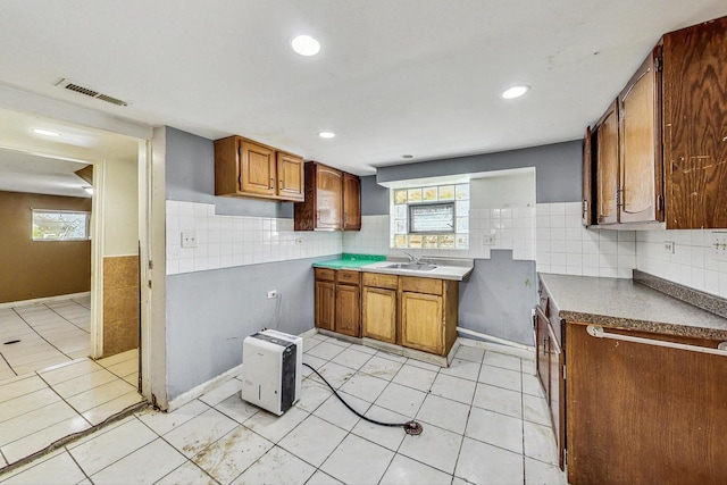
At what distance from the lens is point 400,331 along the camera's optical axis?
2.94 m

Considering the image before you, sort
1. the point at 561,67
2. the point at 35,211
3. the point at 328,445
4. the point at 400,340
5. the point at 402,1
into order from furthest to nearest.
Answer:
the point at 35,211, the point at 400,340, the point at 328,445, the point at 561,67, the point at 402,1

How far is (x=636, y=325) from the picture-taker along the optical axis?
1216mm

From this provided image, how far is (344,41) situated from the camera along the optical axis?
1.17 meters

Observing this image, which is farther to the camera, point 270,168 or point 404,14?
point 270,168

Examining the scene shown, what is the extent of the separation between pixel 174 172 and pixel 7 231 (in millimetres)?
5077

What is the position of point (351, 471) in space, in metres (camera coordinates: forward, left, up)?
(1.52, 0.07, -1.25)

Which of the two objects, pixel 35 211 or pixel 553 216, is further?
pixel 35 211

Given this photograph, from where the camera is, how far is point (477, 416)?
77.5 inches

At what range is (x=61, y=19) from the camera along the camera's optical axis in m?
1.04

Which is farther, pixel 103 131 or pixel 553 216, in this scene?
pixel 553 216

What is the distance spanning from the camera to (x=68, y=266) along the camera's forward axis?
5148 millimetres

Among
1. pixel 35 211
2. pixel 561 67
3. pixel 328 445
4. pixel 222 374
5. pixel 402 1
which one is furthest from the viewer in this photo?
pixel 35 211

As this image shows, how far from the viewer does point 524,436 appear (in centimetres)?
177

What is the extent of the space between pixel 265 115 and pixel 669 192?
86.5 inches

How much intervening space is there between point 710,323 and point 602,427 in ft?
2.10

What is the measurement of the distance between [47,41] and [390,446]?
2595mm

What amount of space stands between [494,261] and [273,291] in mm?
2393

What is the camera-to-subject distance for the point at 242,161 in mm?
2344

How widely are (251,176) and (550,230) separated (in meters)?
2.72

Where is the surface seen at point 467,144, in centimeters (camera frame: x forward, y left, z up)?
(255, -95, 89)

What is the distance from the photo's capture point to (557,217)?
8.29 ft

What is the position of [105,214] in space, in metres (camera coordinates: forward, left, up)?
(2.88, 2.67, 0.29)
